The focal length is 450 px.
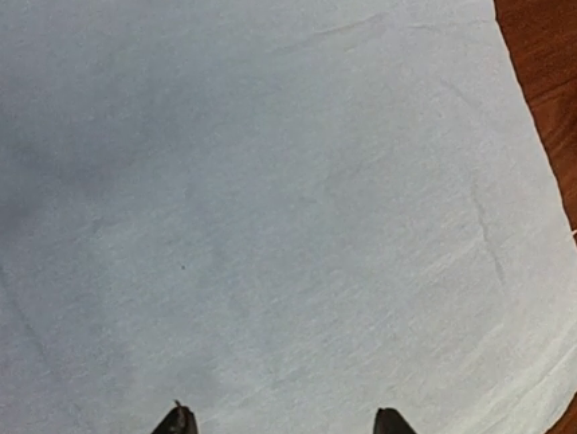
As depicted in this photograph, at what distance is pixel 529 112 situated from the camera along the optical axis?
0.967 feet

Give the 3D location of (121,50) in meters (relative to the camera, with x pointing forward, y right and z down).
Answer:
(0.210, -0.086, -0.085)

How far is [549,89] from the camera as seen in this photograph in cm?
30.6

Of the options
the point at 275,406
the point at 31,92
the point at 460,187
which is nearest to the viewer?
the point at 31,92

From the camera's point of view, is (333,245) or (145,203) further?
(333,245)

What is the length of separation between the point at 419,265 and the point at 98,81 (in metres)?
0.205

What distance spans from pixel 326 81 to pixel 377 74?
0.034 metres

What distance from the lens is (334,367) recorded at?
0.242 metres

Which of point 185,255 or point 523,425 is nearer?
point 185,255

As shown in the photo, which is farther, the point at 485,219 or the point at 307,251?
the point at 485,219

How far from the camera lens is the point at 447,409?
0.267 metres

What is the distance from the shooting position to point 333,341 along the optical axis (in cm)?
24.2

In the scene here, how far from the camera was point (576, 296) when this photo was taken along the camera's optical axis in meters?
0.309

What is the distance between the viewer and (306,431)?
0.237 metres

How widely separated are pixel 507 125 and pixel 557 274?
0.120 metres

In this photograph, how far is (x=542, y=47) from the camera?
30.5cm

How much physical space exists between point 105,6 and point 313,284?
185mm

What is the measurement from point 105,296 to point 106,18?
14.2 centimetres

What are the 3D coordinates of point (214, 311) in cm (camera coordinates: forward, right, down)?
(22.3, -3.7, 4.8)

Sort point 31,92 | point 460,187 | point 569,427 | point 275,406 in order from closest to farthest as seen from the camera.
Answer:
point 31,92, point 275,406, point 460,187, point 569,427

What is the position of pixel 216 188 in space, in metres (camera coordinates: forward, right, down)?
(0.226, -0.036, -0.014)

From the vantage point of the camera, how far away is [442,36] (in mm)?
271

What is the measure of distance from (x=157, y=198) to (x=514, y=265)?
9.27 inches
